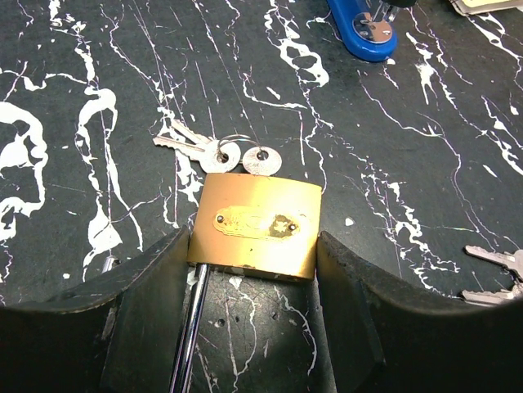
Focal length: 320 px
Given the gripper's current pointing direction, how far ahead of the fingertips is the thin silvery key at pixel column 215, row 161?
0.040 m
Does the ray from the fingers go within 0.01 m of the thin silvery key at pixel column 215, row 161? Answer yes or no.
no
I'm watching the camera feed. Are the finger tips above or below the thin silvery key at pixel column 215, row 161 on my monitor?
below
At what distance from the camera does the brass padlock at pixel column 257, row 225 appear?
0.142 m
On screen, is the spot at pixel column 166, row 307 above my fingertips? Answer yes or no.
no
